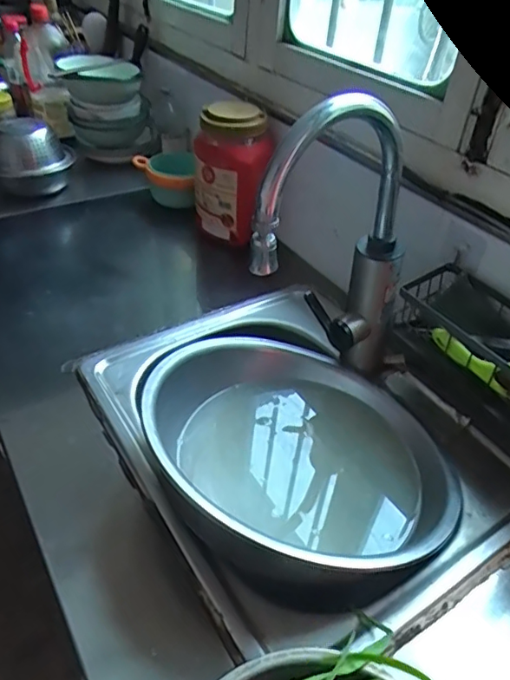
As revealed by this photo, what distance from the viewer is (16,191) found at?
1018 millimetres

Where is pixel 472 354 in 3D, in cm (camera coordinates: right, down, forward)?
(24.0, 1.6, 59.3)

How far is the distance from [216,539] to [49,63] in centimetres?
116.9

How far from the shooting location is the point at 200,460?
62.3 cm

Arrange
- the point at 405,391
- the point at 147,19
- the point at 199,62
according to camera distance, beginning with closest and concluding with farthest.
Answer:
the point at 405,391 → the point at 199,62 → the point at 147,19

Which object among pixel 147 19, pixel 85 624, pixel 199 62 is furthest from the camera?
pixel 147 19

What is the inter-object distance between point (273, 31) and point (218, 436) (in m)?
0.677

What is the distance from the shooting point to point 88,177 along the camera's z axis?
1.133 m

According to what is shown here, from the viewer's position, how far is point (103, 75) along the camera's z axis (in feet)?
3.581

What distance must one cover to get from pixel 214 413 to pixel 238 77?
67.9 centimetres

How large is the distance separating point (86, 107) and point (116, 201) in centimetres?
20.1

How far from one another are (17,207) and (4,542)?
39.90 inches

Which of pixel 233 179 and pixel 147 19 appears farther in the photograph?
pixel 147 19

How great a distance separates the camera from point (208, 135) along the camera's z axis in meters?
0.934

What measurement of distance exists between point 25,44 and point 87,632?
1.238 meters

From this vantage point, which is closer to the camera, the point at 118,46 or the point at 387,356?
the point at 387,356

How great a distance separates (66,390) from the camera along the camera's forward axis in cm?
68.3

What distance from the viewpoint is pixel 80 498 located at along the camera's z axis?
1.934 feet

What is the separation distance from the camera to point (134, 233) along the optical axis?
1.070m

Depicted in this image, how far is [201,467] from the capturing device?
24.28 inches

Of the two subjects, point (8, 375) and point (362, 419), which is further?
point (8, 375)

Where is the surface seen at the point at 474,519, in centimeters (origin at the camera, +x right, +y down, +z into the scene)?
(23.4, 19.2, 57.2)

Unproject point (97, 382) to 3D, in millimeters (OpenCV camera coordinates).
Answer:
(-204, 55, 698)
